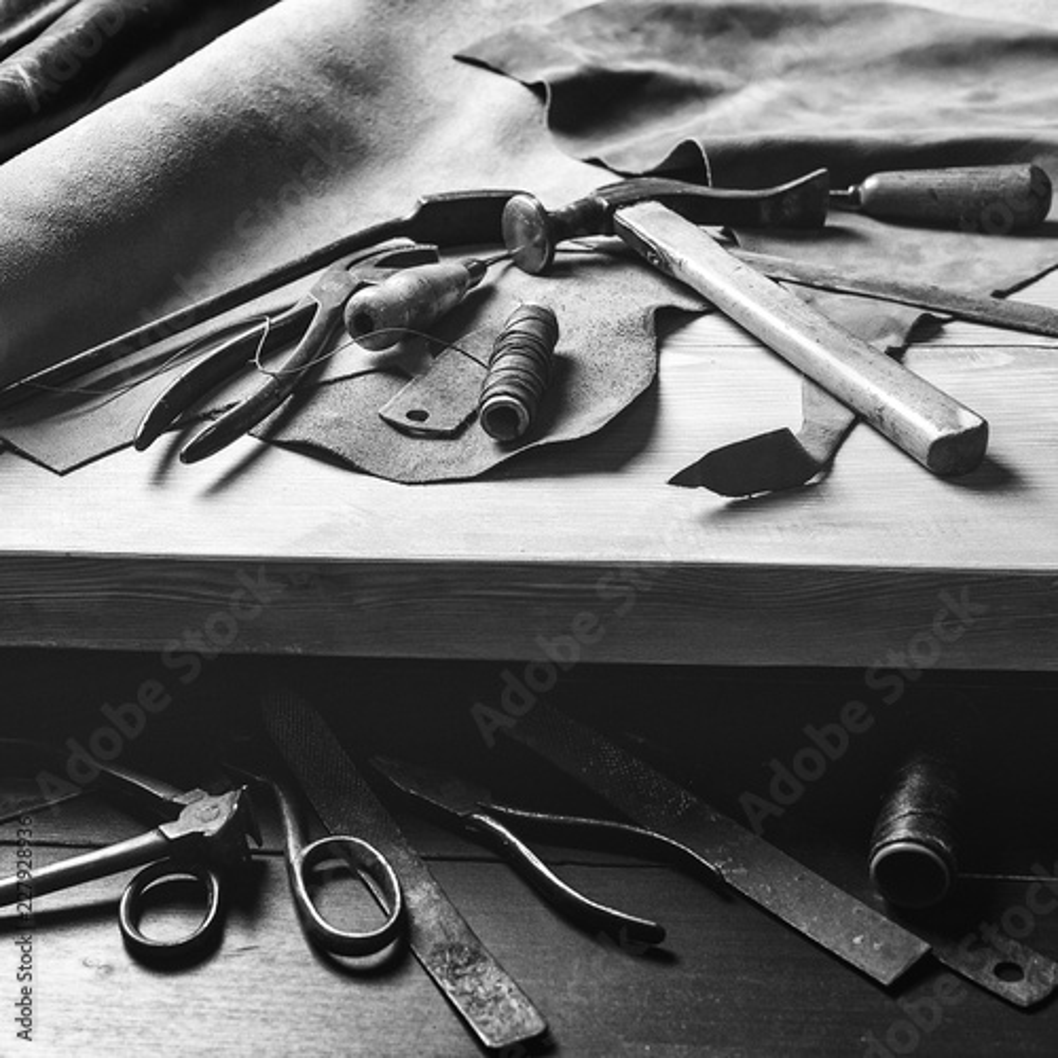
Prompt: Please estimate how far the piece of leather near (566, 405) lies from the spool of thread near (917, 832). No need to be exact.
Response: Estimated: 0.25 m.

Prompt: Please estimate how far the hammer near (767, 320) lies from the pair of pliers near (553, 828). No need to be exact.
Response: Estimated: 0.27 m.

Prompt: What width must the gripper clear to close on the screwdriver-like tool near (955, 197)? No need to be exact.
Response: roughly 0.03 m

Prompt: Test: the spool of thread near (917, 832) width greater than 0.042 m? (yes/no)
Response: no

